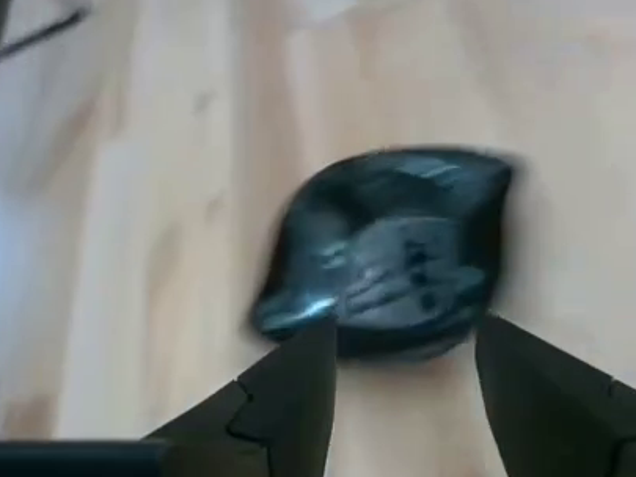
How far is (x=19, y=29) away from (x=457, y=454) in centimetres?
46.2

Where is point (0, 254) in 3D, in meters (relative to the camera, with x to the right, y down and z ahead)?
(-0.180, 0.010, 0.305)

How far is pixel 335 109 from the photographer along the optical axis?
0.260 meters

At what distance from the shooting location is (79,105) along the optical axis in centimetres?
34.9

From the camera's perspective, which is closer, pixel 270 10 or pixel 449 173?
pixel 449 173

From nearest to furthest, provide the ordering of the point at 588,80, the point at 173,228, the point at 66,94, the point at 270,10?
the point at 588,80 → the point at 173,228 → the point at 270,10 → the point at 66,94

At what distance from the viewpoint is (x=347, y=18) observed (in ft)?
0.953

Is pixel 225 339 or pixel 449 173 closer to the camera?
pixel 449 173

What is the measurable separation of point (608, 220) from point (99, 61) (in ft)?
1.110

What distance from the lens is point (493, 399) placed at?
0.301 feet

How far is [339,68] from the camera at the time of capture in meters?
0.273

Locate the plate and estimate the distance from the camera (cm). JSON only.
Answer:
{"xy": [383, 250], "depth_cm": 17.7}

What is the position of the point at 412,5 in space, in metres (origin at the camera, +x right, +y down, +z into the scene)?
(0.051, -0.126, 0.275)

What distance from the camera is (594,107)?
0.667ft

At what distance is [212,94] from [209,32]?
0.059 m

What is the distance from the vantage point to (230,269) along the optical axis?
0.778 ft

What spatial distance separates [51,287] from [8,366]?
1.67 inches

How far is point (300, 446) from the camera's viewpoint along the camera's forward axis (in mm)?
72
